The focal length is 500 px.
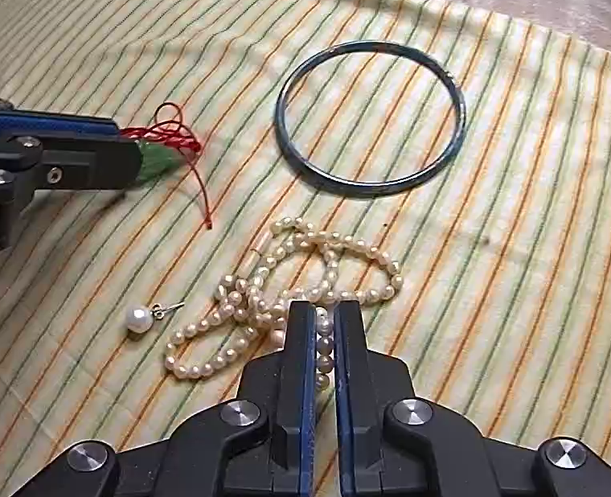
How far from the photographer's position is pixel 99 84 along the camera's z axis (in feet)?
0.63

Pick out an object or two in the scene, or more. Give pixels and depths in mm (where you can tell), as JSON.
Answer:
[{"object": "dark teal bangle", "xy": [365, 189]}, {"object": "single pearl earring", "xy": [138, 318], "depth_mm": 146}, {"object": "pendant", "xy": [162, 162], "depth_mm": 171}, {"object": "cream pearl necklace", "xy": [335, 253]}]

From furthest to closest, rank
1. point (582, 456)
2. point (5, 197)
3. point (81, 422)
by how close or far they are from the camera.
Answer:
point (81, 422) → point (5, 197) → point (582, 456)

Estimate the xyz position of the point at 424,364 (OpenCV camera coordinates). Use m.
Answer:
(0.034, 0.034, 0.136)

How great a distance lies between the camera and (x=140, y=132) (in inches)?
6.99

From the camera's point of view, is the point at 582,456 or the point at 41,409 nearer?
the point at 582,456

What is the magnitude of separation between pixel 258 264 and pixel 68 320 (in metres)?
0.07

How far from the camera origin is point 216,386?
0.14 meters

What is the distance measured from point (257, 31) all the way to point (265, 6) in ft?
0.06

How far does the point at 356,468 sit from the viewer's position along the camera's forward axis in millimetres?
74

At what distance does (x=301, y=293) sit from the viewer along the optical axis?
149 millimetres

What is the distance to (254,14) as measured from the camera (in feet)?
0.66

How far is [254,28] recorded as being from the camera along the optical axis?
0.20 meters

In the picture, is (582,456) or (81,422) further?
(81,422)

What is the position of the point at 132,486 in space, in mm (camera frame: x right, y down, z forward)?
(-27, 38, 69)

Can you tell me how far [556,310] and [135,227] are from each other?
140mm

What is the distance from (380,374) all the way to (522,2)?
193mm

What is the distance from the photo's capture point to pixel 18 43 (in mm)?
213
